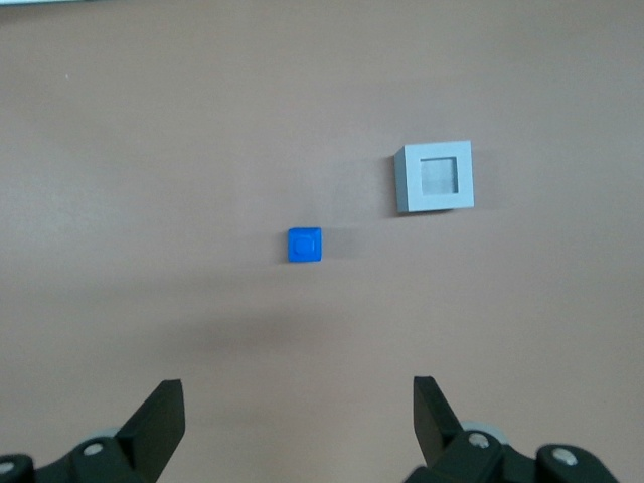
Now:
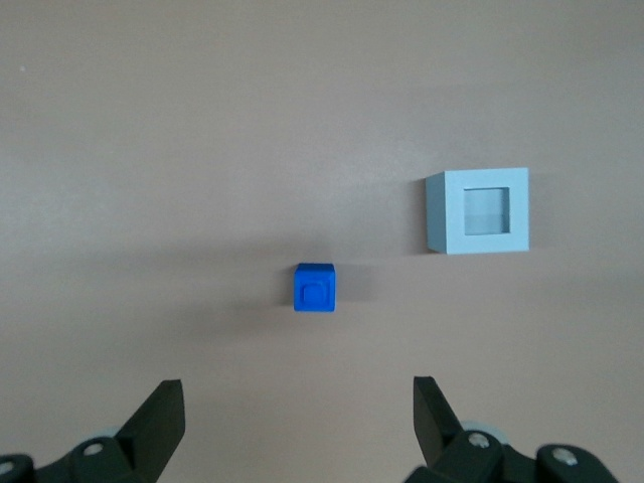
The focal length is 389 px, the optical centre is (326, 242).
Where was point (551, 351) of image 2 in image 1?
[504, 296]
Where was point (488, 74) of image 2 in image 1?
[442, 70]
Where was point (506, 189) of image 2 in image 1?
[454, 159]
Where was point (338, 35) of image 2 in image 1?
[320, 42]
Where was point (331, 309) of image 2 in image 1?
[318, 258]
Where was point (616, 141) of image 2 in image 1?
[549, 121]
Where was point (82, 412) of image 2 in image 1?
[117, 356]
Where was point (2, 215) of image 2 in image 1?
[51, 195]
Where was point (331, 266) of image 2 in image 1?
[319, 228]
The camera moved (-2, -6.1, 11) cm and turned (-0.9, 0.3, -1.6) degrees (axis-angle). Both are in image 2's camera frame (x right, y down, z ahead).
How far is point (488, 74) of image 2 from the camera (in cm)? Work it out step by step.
Match in image 1: (442, 70)
Lens distortion: small
Without the rotation = (442, 70) rotated by (0.9, -0.3, 1.6) degrees = (445, 66)
Disparity in x = 445 − 488 = -43 px
Pixels from centre = 445 − 326 = 119 px
Depth = (focal length × move right − pixels from centre × move ahead) / disparity = (389 × (-2) − 119 × 11) / (-43) = (-778 − 1309) / (-43) = -2087 / (-43) = 48.5 cm
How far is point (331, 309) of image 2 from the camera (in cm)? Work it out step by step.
Match in image 1: (318, 258)
Lens distortion: small
Without the rotation = (318, 258) rotated by (0.9, -0.3, 1.6) degrees = (316, 252)
Disparity in y = 252 − 309 = -57 px
Pixels from centre = 252 − 242 = 10 px
Depth = (focal length × move down − pixels from centre × move ahead) / disparity = (389 × (-6.1) − 10 × 11) / (-57) = (-2372.9 − 110) / (-57) = -2482.9 / (-57) = 43.6 cm
